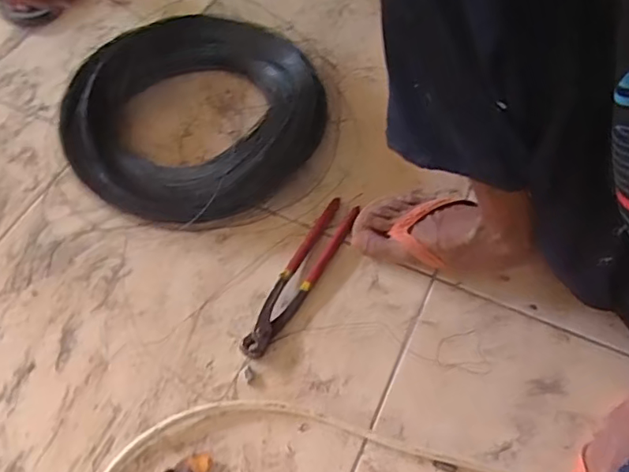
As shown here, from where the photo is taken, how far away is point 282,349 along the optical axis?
1.953 ft

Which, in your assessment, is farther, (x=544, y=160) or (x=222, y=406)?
(x=222, y=406)

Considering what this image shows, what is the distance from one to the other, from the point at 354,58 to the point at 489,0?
21.73 inches

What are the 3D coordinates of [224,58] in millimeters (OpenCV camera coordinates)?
(-128, -252, 779)

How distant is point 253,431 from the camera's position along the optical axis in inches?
21.70

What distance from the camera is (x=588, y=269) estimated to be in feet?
1.52

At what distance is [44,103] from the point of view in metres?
0.77

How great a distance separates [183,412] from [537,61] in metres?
0.45

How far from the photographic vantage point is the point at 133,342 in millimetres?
599

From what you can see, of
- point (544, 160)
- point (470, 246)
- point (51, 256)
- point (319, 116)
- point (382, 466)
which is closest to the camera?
point (544, 160)

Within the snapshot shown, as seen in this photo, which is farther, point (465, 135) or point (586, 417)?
point (586, 417)

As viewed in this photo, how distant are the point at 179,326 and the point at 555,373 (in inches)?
16.01

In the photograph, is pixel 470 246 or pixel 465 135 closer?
pixel 465 135

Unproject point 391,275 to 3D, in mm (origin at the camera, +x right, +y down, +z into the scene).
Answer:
(89, 47, 639)

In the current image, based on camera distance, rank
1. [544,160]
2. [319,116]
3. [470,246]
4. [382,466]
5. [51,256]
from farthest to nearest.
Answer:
[319,116]
[51,256]
[470,246]
[382,466]
[544,160]

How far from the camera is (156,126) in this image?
29.41 inches

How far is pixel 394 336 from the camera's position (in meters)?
0.59

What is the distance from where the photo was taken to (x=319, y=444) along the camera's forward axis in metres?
0.55

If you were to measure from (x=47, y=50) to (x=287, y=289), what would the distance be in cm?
52.0

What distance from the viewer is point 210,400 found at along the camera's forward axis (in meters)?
0.56

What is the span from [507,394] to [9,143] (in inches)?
27.32

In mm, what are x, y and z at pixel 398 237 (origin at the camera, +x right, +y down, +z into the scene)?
(95, 2, 624)

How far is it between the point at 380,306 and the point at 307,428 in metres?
0.16
